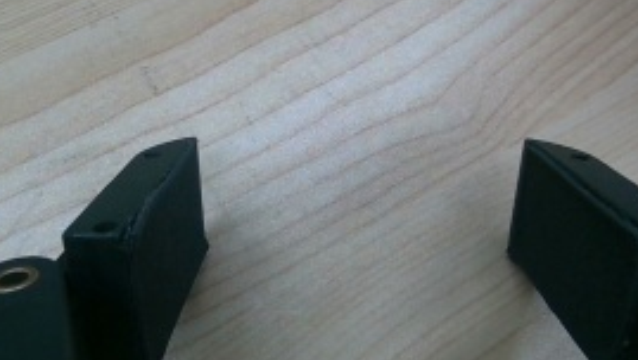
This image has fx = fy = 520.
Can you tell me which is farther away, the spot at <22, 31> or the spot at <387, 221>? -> The spot at <22, 31>.
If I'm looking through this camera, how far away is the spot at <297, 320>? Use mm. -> 101 mm.
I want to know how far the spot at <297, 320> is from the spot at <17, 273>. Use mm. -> 51 mm.
